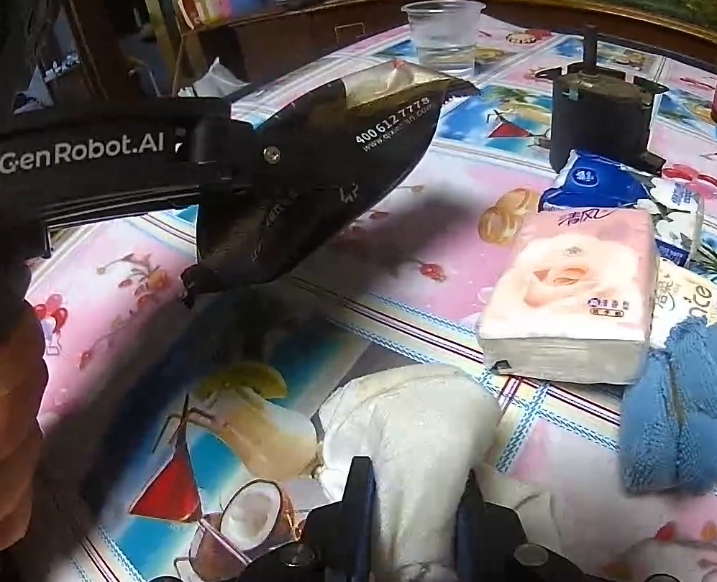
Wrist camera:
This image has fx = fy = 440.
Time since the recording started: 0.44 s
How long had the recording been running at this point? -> It had been running for 0.44 s.
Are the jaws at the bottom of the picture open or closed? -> They are closed on something white and soft-looking.
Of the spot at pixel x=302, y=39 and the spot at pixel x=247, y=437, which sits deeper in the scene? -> the spot at pixel x=302, y=39
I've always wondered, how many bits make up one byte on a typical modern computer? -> Eight bits
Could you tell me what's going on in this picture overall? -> A gripper is working at a table with a colourful printed cover, where soft packs, a blue fabric item, a clear cup and a black cylindrical object are laid out. Another black device labelled GenRobot.AI reaches in from the left, with part of a hand visible near it.
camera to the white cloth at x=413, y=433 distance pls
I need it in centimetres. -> 10.9 cm
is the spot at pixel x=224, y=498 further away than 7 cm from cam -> yes
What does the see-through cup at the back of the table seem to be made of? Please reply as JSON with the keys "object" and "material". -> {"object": "clear cup", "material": "plastic"}
